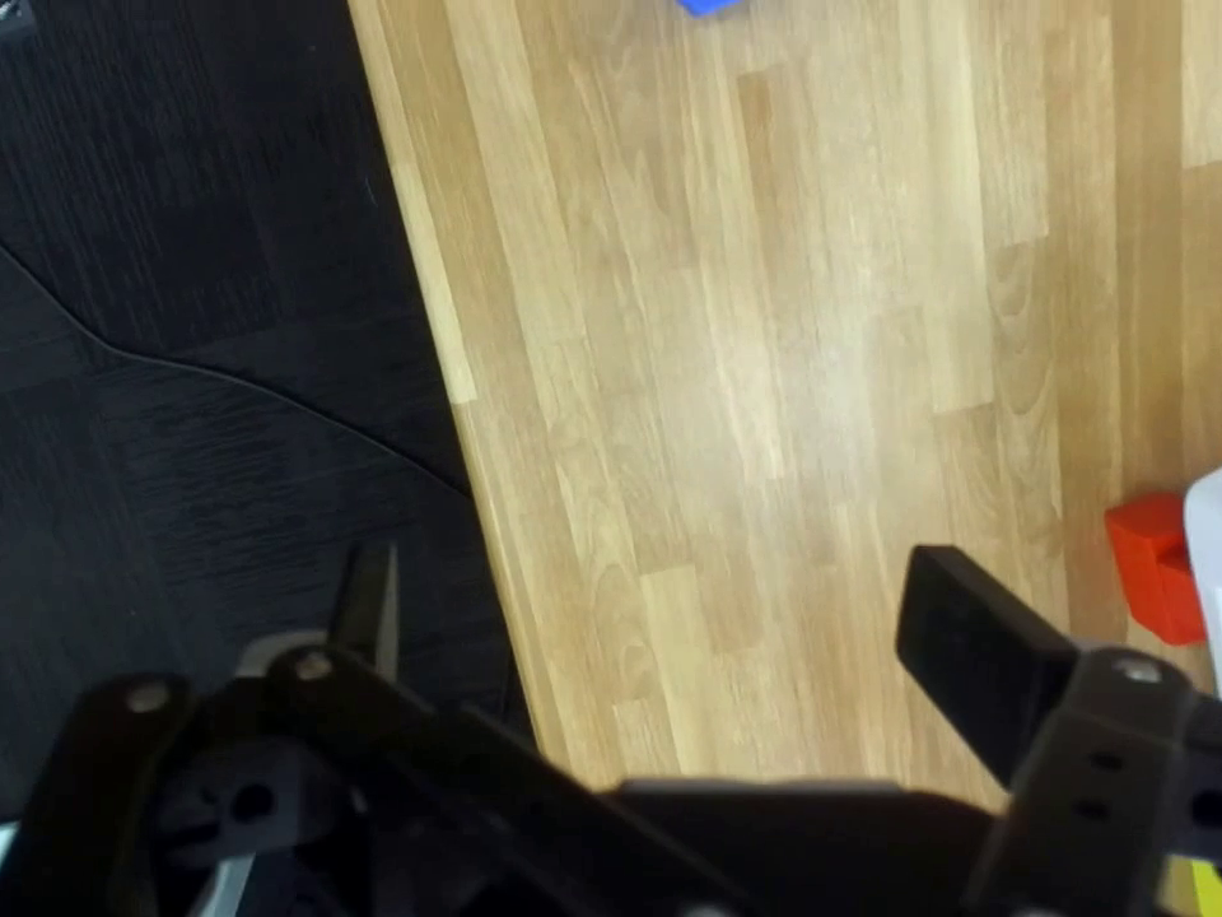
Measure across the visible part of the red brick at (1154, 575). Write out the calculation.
Physical span ≈ 6.7 cm
Edge pixels: (1141, 494), (1166, 644)
Span in the image = √((1166 − 1141)² + (644 − 494)²) = 152 px
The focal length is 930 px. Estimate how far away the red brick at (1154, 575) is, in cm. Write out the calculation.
Depth = focal length × physical span ÷ span in the image = 930 × 6.7 ÷ 152 = 41.0 cm
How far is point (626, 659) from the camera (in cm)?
45.4
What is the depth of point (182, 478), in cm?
129.8
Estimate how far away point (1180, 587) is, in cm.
39.9
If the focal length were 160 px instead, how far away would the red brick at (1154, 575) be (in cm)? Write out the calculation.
Depth = focal length × physical span ÷ span in the image = 160 × 6.7 ÷ 152 = 7.1 cm
